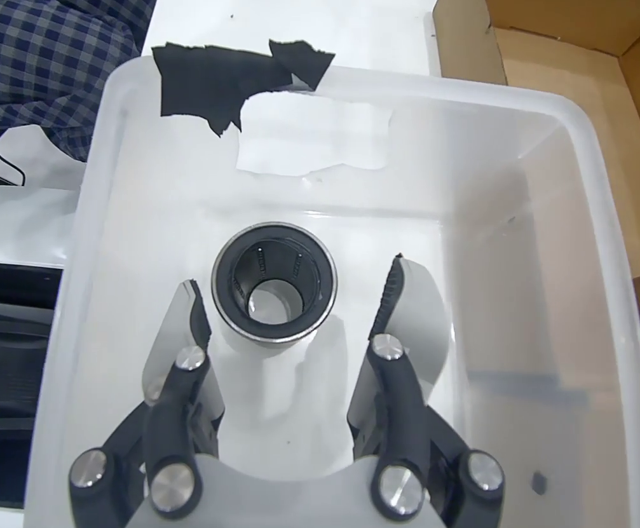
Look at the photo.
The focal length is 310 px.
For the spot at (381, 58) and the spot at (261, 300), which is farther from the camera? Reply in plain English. It's the spot at (381, 58).
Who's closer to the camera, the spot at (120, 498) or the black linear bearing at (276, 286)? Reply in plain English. The spot at (120, 498) is nearer.
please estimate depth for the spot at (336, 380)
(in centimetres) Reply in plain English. It's 18.2 cm away.
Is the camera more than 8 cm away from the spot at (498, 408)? yes
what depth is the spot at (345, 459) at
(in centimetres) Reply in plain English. Somewhere near 17.0 cm.
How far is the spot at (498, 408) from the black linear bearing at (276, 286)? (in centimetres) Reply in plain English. The distance is about 14.3 cm.
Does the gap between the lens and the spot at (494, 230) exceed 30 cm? no
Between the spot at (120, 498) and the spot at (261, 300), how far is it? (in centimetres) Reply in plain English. About 13.5 cm, straight-line.
